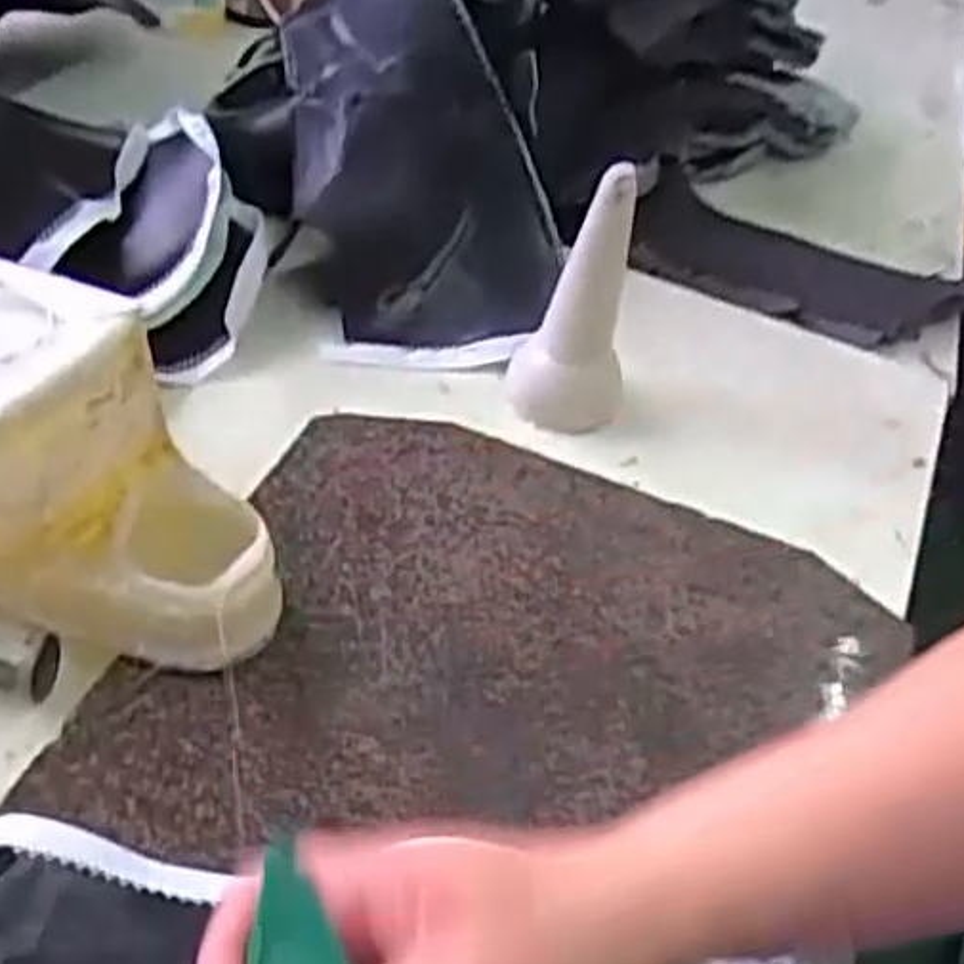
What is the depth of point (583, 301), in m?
0.63
